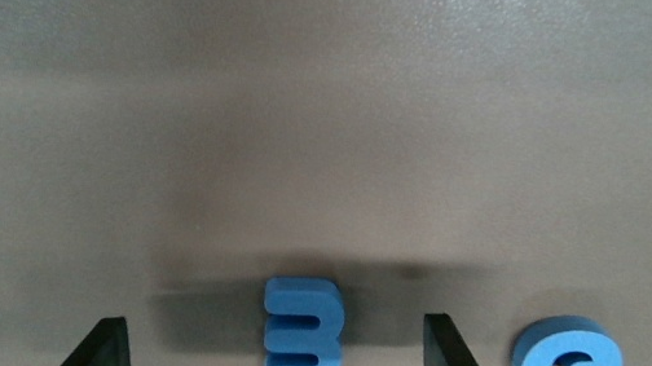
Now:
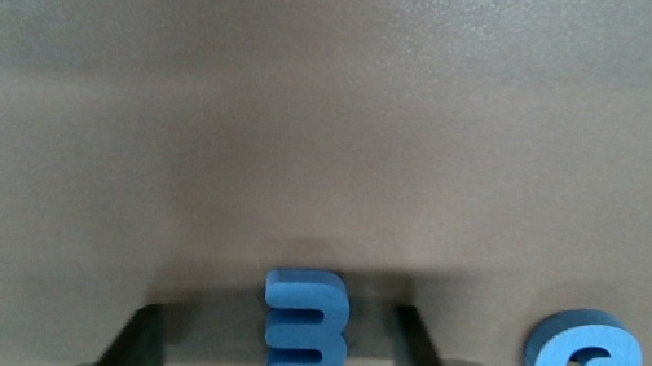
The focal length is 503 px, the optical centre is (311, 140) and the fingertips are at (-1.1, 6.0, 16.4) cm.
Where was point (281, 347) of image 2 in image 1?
[279, 351]
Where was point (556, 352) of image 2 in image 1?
[541, 356]
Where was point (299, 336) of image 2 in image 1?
[296, 342]
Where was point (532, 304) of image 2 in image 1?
[518, 311]
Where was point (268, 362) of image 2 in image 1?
[266, 365]
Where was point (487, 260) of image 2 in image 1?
[475, 269]
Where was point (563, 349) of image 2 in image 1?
[547, 354]
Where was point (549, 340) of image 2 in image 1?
[534, 345]
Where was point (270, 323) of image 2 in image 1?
[268, 329]
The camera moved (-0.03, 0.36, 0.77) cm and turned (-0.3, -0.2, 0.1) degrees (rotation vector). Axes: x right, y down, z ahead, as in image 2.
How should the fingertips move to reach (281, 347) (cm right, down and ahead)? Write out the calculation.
Match in image 1: (279, 351)
Lens distortion: small
Corrected for the turn = (279, 351) rotated by (0.3, 0.2, -0.1) degrees = (281, 348)
Shift in y = 348 − 347 = 1 px, too small to triangulate
Depth by eye ≈ 14.5 cm
Right of the camera = (x − centre x) × depth ÷ focal length = (281 − 311) × 14.5 ÷ 503 = -0.9 cm
Down from the camera = (y − centre y) × depth ÷ focal length = (347 − 140) × 14.5 ÷ 503 = 6.0 cm
From the fingertips = (right, down, depth) − fingertips = (-0.9, 6.0, 14.5) − (-1.1, 6.0, 16.4) = (0.2, 0.0, -1.9) cm
Would the fingertips close on that exact spot? yes
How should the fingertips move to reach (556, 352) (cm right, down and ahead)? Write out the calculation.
Match in image 1: (541, 356)
Lens distortion: small
Corrected for the turn = (541, 356) rotated by (0.3, 0.2, -0.1) degrees = (543, 353)
Shift in x = 543 − 556 = -13 px
Pixels from centre = 543 − 311 = 232 px
Depth = (focal length × move right − pixels from centre × move ahead) ÷ shift = (503 × (-0.03) − 232 × 0.77) ÷ (-13) = (-15.09 − 178.64) ÷ (-13) = -193.73 ÷ (-13) = 14.9 cm
Right of the camera ≈ 7.4 cm
Down from the camera ≈ 6.4 cm
From the fingertips = (right, down, depth) − fingertips = (7.4, 6.4, 14.9) − (-1.1, 6.0, 16.4) = (8.5, 0.4, -1.5) cm
Would the fingertips close on that exact spot? no
